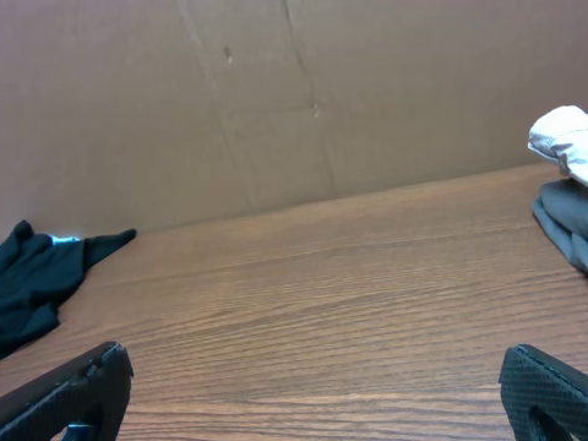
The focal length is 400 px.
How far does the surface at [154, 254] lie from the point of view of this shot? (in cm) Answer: Close to 65.2 centimetres.
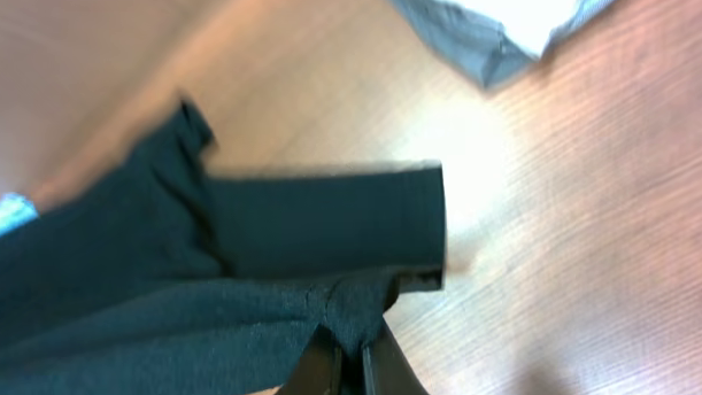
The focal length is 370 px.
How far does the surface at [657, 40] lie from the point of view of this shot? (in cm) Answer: Close to 36.5 centimetres.
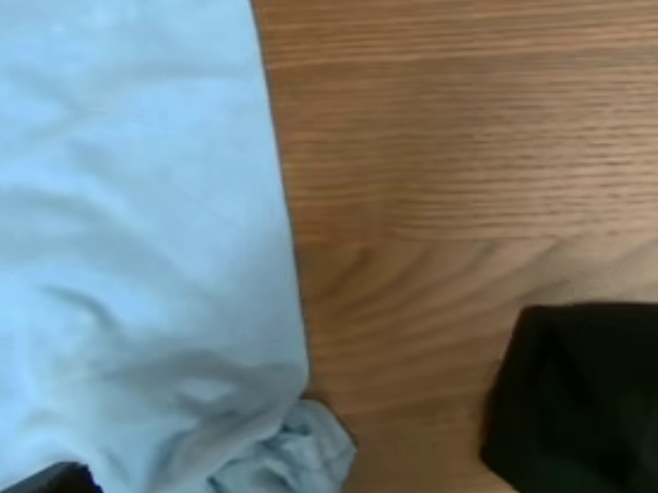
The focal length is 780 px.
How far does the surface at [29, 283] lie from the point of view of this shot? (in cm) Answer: Close to 39.9 centimetres.
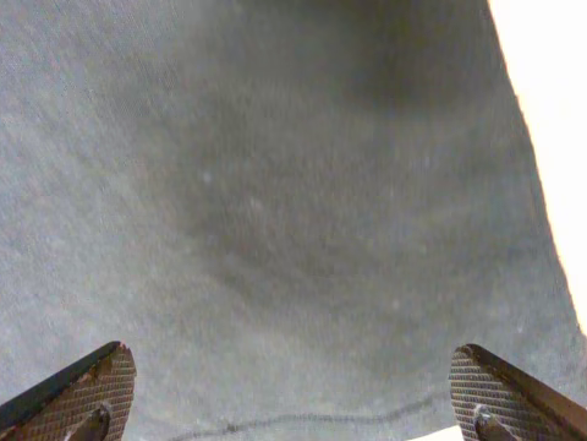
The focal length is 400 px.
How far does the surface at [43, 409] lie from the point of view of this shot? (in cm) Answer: Close to 6.2 centimetres.
